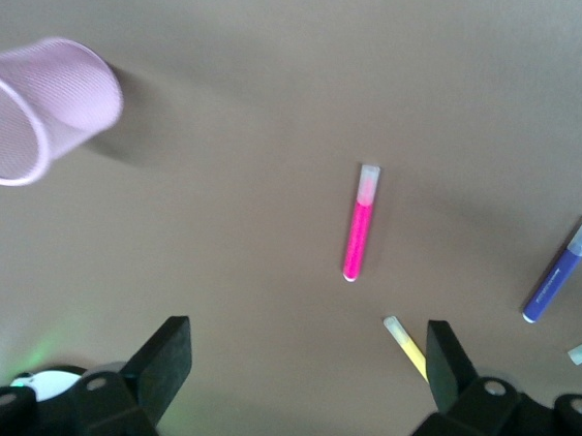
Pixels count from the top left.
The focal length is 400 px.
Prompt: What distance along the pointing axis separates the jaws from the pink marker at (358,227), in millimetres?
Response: About 221 mm along the axis.

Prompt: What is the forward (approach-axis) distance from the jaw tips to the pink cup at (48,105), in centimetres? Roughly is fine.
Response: Roughly 12 cm ahead of the tips.

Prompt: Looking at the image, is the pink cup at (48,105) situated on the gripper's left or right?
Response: I'm going with left.

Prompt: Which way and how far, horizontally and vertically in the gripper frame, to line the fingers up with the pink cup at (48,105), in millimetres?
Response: It's 188 mm to the left and 112 mm up in the gripper's frame.

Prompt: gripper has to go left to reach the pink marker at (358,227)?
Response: No

